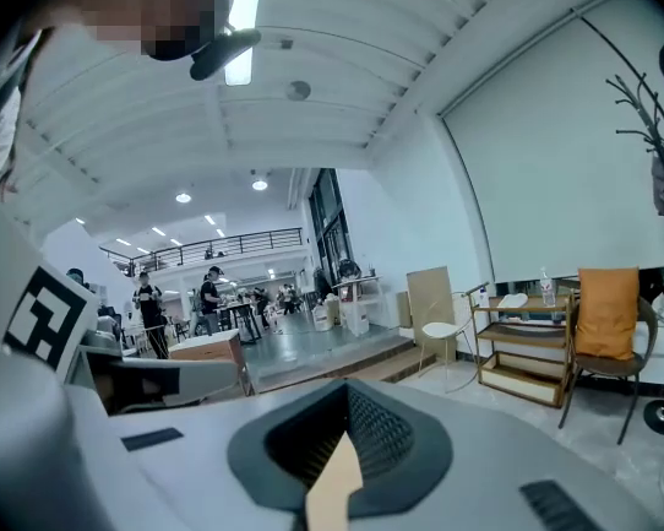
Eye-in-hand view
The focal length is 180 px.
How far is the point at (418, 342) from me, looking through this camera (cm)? About 197.5 centimetres.
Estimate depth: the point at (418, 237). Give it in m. 1.977 metres.
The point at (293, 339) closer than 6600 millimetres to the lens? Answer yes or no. Yes.
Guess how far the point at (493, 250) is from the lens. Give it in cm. Somewhere near 133.3 centimetres.
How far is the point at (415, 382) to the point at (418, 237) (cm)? Roughly 152.2 centimetres in a straight line.
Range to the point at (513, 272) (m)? It's about 1.155 metres away.
